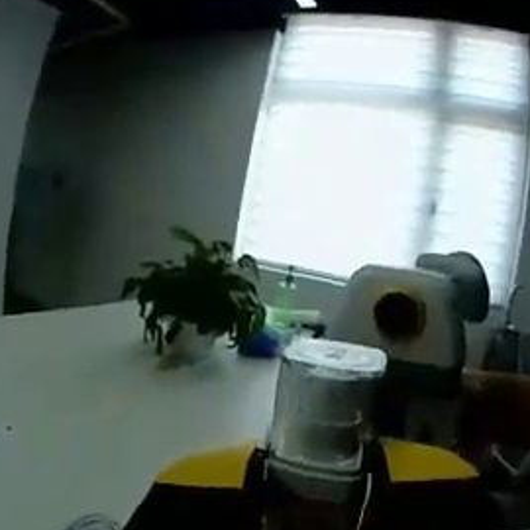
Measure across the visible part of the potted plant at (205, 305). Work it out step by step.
Physical size: about 33.7 cm
Endpoints: (155, 261), (243, 339)
Apparent size = sqrt((243 - 155)^2 + (339 - 261)^2) = 118 px
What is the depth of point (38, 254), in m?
3.276
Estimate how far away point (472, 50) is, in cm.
235.4
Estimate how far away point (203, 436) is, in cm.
72.0
